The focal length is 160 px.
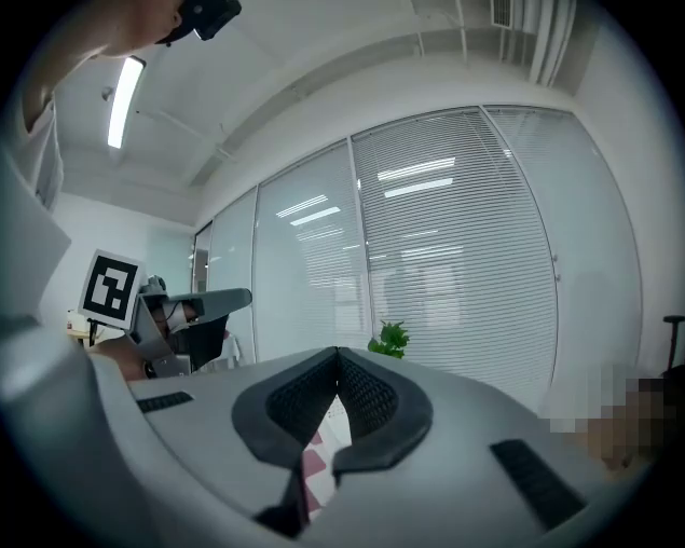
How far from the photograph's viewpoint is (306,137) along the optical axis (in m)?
1.310

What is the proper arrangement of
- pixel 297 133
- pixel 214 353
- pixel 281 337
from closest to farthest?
1. pixel 214 353
2. pixel 281 337
3. pixel 297 133

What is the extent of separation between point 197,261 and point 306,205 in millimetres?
2380

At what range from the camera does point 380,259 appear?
935 mm

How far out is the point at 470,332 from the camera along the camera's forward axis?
683mm

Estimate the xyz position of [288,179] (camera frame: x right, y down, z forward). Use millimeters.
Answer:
(-504, -880, 1356)

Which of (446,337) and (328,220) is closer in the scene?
(446,337)

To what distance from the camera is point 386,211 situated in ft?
3.085

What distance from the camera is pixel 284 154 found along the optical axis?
4.639ft

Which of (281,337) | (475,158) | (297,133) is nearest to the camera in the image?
(475,158)

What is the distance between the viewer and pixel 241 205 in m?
1.645

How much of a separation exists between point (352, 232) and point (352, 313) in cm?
51.0

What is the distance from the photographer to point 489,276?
667mm

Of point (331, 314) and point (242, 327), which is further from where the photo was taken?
point (242, 327)

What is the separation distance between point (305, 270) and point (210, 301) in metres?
1.019

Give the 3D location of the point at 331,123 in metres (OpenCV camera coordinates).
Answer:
(-0.104, -1.408, 1.199)

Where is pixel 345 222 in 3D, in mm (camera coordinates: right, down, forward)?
(21, -341, 1055)

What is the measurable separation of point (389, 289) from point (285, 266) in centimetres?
81.0

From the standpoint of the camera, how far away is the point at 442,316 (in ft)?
2.486

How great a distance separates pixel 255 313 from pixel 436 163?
1810mm

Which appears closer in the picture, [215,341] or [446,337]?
[215,341]

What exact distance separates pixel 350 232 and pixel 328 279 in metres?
0.341

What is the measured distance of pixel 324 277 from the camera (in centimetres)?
108.3
